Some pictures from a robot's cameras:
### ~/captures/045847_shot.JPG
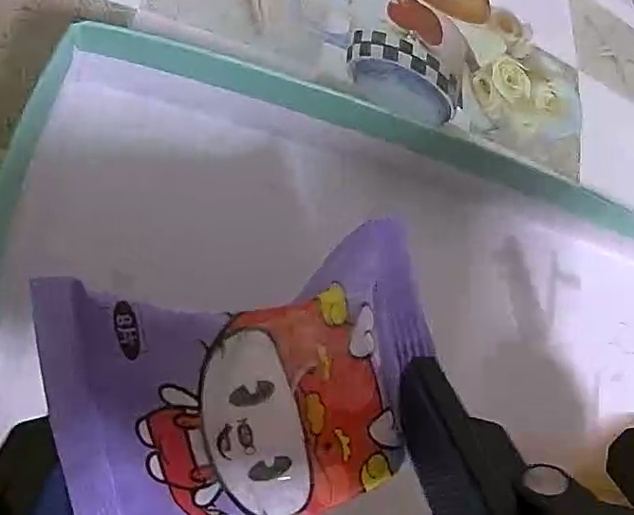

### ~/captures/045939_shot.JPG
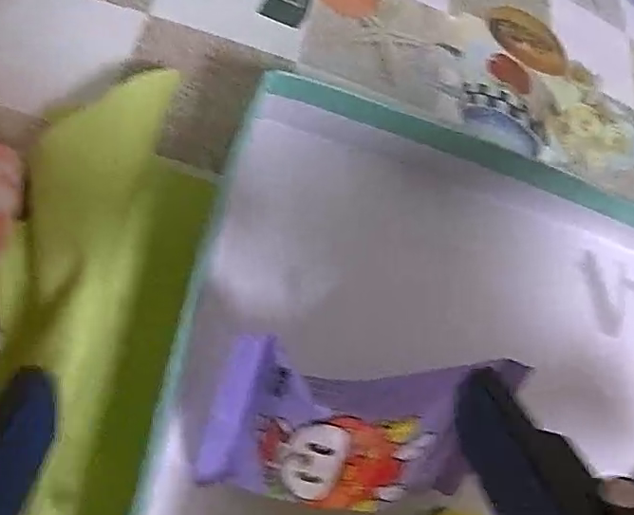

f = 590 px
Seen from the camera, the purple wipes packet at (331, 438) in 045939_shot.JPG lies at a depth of 0.151 m.
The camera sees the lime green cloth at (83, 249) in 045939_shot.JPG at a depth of 0.160 m.
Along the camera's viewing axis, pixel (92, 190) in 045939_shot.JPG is 0.168 m out.
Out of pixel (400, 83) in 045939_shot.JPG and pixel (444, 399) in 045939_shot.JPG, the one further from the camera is pixel (400, 83) in 045939_shot.JPG.
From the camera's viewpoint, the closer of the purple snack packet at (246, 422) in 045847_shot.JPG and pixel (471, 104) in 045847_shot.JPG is the purple snack packet at (246, 422) in 045847_shot.JPG.
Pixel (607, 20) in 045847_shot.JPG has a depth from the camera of 0.283 m.
